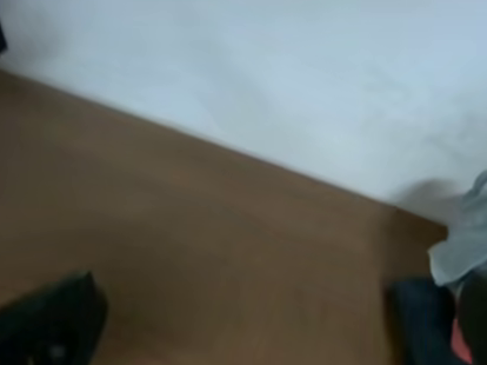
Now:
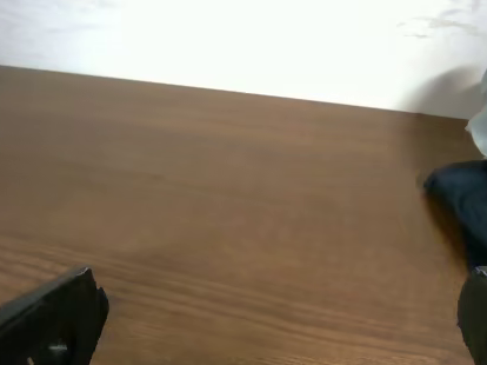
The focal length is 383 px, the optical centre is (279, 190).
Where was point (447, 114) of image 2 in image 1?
[422, 214]
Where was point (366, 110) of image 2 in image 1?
[353, 195]
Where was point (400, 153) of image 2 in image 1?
[373, 249]
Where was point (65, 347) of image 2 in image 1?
on the gripper
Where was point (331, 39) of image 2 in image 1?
[334, 131]
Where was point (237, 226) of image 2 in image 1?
[218, 302]
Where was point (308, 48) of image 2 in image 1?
[313, 134]
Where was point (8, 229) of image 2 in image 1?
[22, 269]
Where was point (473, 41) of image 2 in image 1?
[455, 162]
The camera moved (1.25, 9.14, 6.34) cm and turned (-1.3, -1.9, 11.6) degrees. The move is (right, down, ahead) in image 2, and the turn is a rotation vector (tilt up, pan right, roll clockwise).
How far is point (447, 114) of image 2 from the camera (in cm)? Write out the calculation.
In image 1: (422, 214)
Lens distortion: small
Without the rotation = (422, 214) rotated by (1.3, 1.9, -11.6) degrees = (438, 175)
Parallax in y = 175 - 114 = 61 px
Pixels from centre = 175 - 190 = -15 px
Depth = (focal length × move down - pixels from centre × move ahead) / parallax = (383 × 9.14 - (-15) × 6.34) / 61 = (3500.62 - (-95.1)) / 61 = 3595.72 / 61 = 58.9 cm
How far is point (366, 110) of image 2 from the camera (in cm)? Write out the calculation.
In image 1: (353, 195)
Lens distortion: small
Without the rotation = (353, 195) rotated by (1.3, 1.9, -11.6) degrees = (365, 170)
Parallax in y = 170 - 110 = 60 px
Pixels from centre = 170 - 190 = -20 px
Depth = (focal length × move down - pixels from centre × move ahead) / parallax = (383 × 9.14 - (-20) × 6.34) / 60 = (3500.62 - (-126.8)) / 60 = 3627.42 / 60 = 60.5 cm
